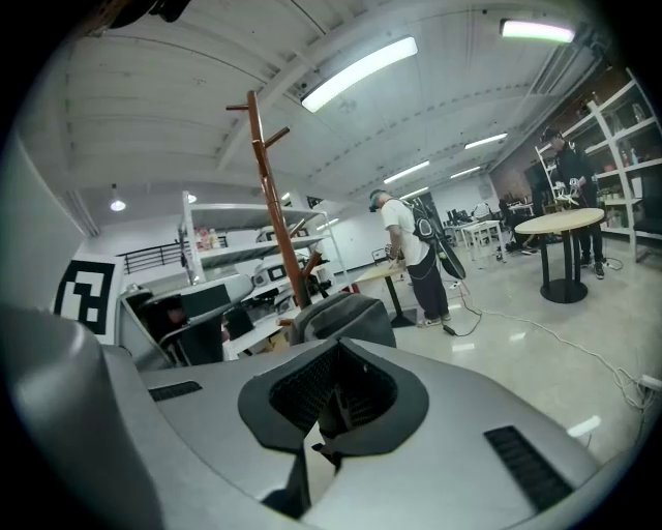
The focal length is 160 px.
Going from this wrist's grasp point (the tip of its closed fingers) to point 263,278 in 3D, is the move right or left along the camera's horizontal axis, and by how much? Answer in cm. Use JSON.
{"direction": "left", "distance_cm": 74.5}

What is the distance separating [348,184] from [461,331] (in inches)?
162.87

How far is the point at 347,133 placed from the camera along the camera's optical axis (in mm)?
2063

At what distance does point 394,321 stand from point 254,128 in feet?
6.881

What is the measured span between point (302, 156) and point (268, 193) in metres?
2.654

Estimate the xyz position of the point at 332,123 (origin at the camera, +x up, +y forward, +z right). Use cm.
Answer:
(199.5, 178.6, -7.4)

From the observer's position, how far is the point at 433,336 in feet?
4.364

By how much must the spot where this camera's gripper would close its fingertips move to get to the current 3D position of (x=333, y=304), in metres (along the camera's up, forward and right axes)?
(-0.026, 0.190, -0.001)

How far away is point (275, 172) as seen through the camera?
244.6cm

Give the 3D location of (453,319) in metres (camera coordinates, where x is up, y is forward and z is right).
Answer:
(-0.610, 1.436, 1.271)

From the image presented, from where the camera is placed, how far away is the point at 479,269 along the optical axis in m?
2.275

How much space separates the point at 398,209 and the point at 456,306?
1.403 meters

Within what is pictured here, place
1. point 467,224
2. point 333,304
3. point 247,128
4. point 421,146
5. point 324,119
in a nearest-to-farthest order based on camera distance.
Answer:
point 333,304 → point 247,128 → point 324,119 → point 421,146 → point 467,224

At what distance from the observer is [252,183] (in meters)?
2.143

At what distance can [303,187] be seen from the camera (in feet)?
9.861

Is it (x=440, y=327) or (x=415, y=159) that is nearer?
(x=440, y=327)

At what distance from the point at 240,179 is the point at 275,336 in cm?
218.7

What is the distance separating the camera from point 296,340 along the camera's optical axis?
0.736 feet

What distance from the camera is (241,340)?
118.9 cm

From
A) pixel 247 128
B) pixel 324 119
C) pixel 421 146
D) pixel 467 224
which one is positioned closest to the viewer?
pixel 247 128

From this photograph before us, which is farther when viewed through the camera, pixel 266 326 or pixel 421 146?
pixel 421 146

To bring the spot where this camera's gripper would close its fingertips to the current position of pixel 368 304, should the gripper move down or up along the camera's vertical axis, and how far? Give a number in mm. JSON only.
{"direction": "down", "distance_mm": 40}

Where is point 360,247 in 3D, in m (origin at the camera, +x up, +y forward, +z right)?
(0.555, 5.378, 0.793)

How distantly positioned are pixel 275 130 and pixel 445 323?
307.3 cm

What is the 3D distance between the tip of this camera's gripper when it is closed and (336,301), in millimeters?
201

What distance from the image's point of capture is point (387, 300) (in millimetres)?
2723

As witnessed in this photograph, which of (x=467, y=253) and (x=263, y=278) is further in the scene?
(x=467, y=253)
